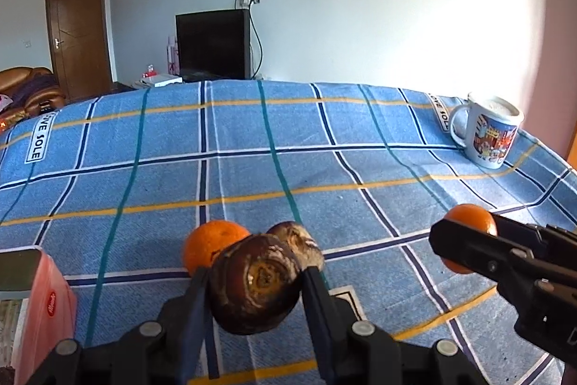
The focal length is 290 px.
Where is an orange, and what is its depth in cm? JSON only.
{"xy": [208, 239], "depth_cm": 17.0}
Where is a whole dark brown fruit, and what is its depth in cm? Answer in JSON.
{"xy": [253, 275], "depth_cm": 10.7}
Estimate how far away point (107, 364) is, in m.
0.06
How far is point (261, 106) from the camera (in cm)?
35.7
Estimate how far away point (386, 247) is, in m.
0.21
